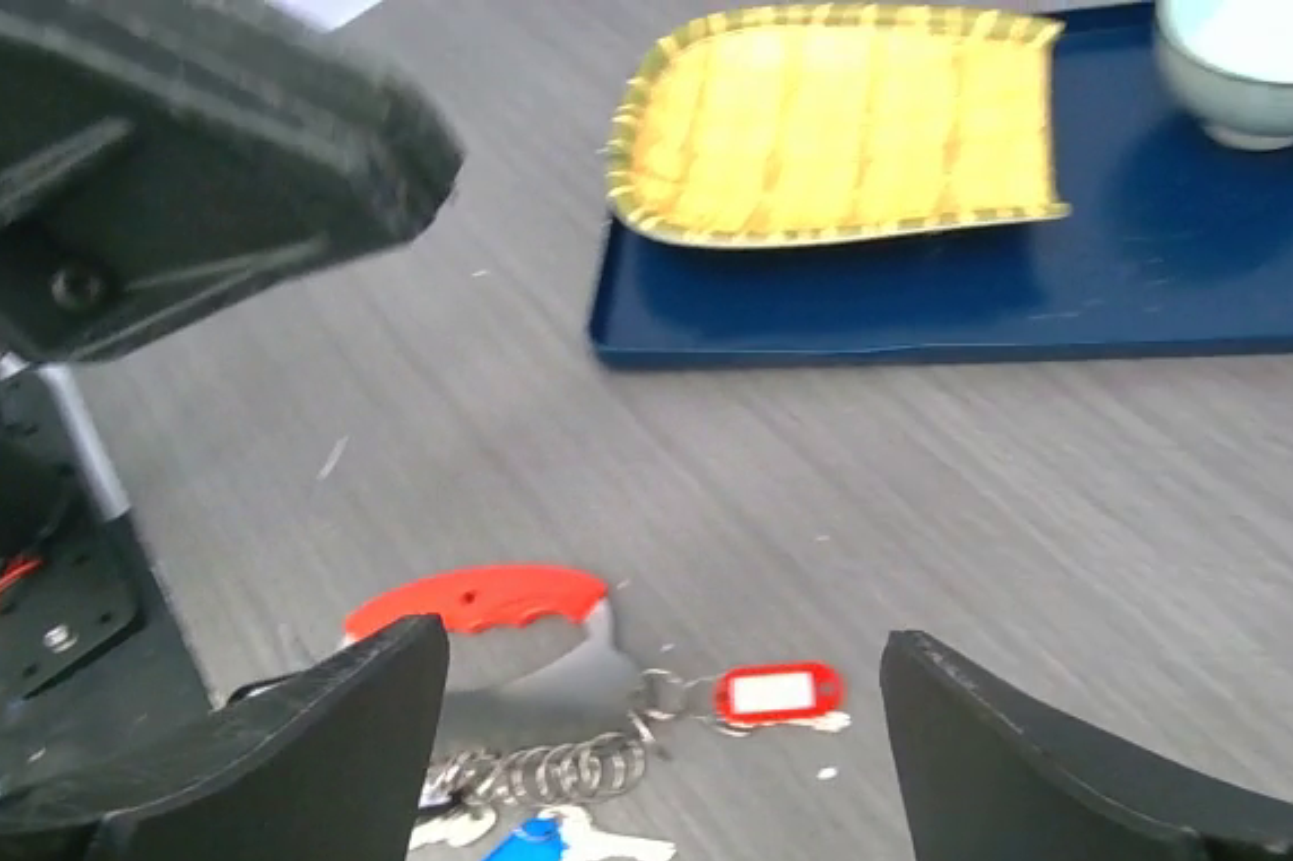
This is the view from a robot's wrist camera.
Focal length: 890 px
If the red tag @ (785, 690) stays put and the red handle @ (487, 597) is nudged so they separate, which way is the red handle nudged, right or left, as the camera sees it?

left

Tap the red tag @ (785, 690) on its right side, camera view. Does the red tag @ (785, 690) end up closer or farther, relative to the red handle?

closer

